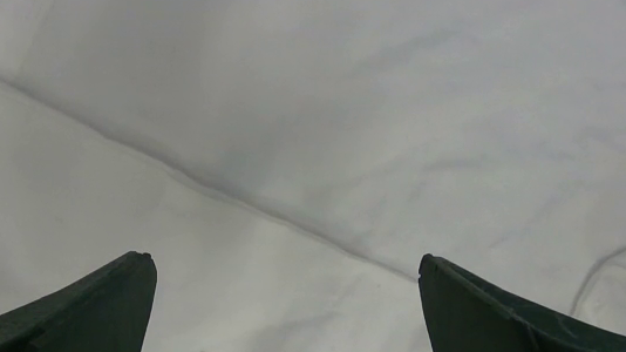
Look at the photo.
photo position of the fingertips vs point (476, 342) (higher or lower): higher
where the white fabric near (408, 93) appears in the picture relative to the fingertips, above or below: above
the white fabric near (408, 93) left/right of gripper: right
